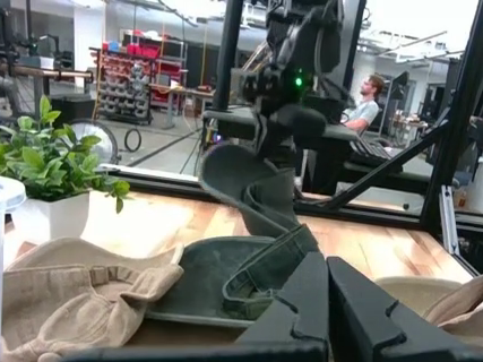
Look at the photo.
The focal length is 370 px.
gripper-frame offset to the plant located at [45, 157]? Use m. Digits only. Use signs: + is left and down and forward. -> (0.306, 0.034, 0.325)
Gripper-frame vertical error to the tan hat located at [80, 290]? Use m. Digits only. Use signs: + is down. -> 0.138
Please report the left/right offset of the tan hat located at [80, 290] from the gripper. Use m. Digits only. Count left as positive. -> 0.219
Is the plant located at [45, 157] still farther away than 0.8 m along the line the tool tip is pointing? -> no
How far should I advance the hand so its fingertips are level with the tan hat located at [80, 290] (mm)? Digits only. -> 206
